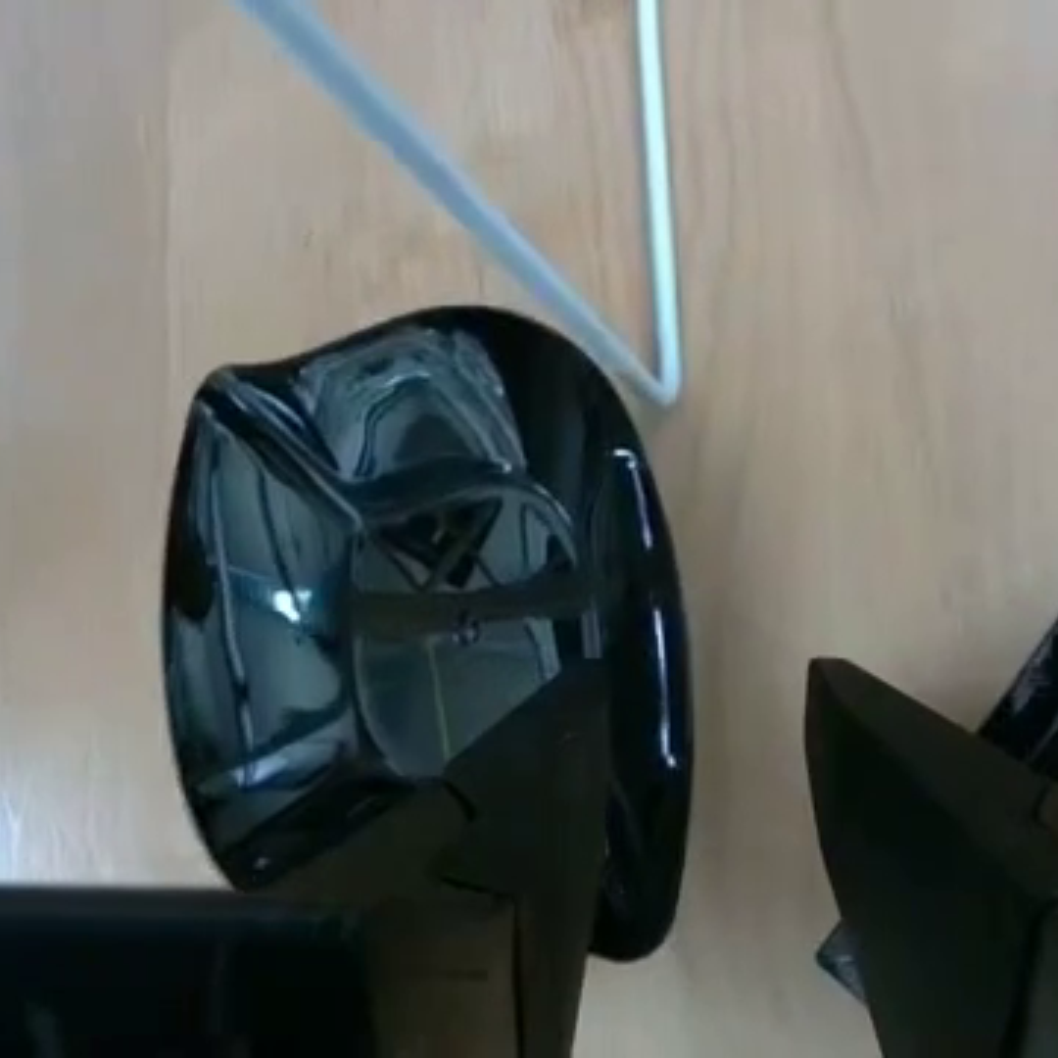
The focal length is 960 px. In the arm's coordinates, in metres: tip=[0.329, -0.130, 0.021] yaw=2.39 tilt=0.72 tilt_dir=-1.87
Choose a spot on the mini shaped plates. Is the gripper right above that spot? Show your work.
Mini shaped plates: at (421, 692)
Spot straight below the gripper: (700, 712)
Gap right in the picture ≈ -0.046 m
Gap up in the picture ≈ 0.007 m
Picture right, in the arm's axes = (cos(yaw), sin(yaw)) = (cos(2.39), sin(2.39)) = (-0.731, 0.683)
Picture up, in the arm's axes = (-sin(yaw), cos(yaw)) = (-0.683, -0.731)
Move = gap right * picture right + gap up * picture up = -0.046 * (-0.731, 0.683) + 0.007 * (-0.683, -0.731) = (0.029, -0.037) m
Target = tip + move = (0.329, -0.130) + (0.029, -0.037) = (0.358, -0.167) m
Length of the move = sqrt(0.029^2 + (-0.037)^2) = 0.047 m
Lined up (within 0.02 m)? 0.047 >= 0.02, so no
